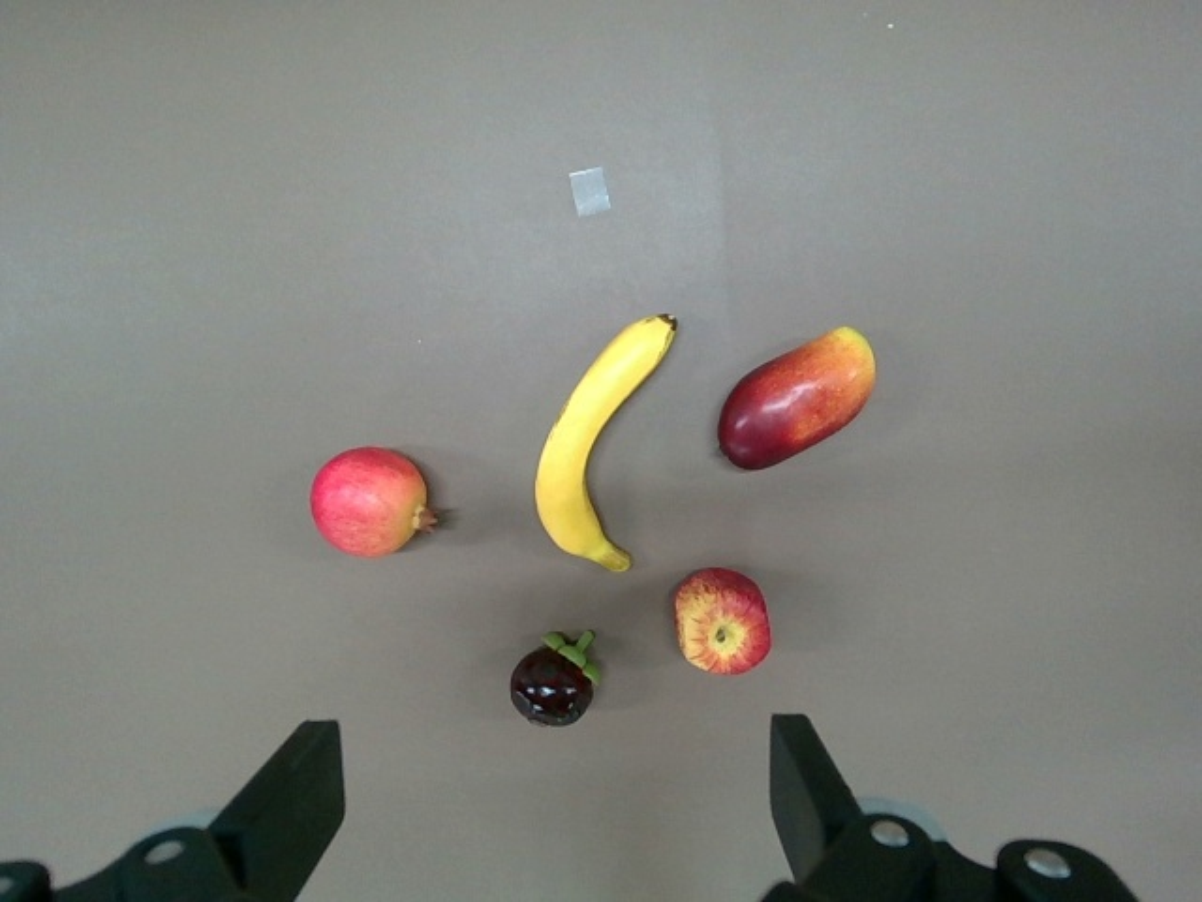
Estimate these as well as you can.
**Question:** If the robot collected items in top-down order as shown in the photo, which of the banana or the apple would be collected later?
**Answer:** the apple

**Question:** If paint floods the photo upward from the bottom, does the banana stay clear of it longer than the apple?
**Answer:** yes

